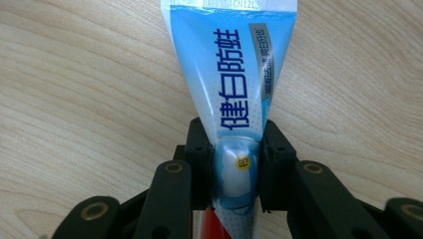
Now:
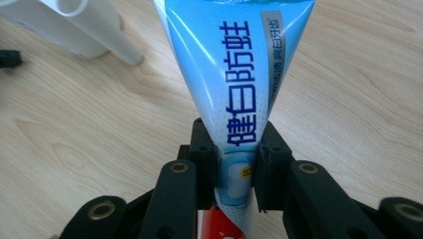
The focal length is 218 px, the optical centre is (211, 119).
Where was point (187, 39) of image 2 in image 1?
moved
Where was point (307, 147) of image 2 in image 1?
[284, 91]
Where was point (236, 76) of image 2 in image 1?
moved
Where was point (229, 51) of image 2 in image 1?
moved
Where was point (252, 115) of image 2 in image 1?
moved
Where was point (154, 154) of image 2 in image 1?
[18, 118]
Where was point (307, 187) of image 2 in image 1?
on the gripper
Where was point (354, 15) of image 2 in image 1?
out of view
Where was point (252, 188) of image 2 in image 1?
on the gripper
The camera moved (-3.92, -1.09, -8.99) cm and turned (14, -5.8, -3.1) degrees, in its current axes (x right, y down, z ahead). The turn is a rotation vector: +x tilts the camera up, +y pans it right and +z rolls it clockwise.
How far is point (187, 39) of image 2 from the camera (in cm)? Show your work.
Same point in image 1: it moved, so can't triangulate
Depth ≈ 7.2 cm
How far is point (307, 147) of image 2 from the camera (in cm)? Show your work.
Same point in image 1: (284, 91)
Lens distortion: small
Without the rotation = (284, 91) rotated by (-14, 5.8, 3.1) degrees = (310, 149)
Parallax in x = 310 - 307 = 3 px, too small to triangulate
Depth ≈ 20.1 cm
